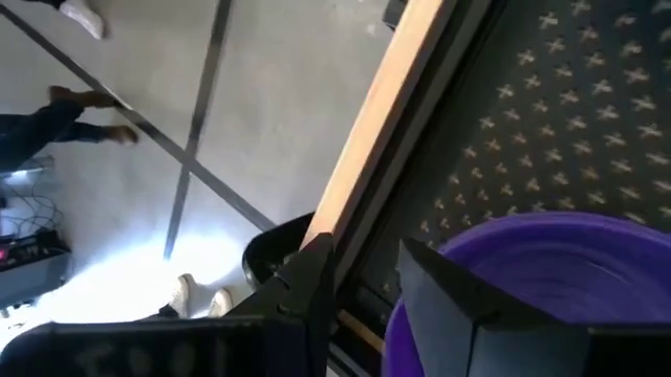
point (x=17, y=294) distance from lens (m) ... 2.416
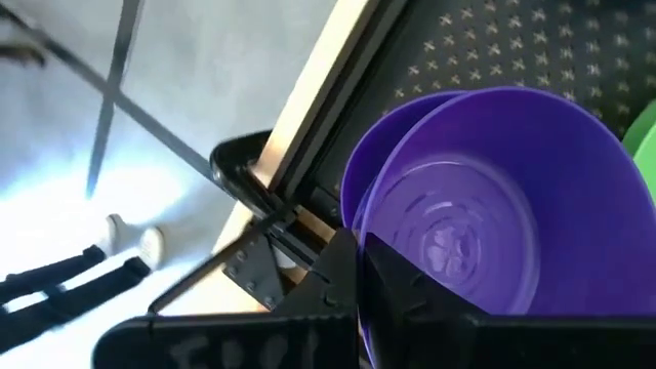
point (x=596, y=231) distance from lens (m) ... 0.137
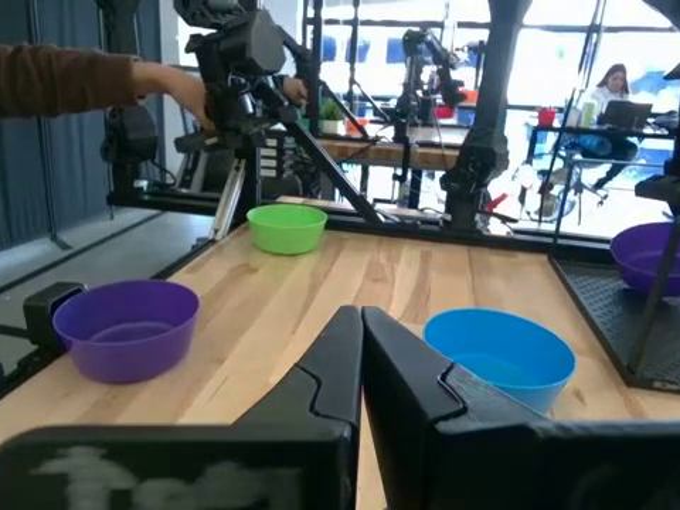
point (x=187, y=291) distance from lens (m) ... 0.438
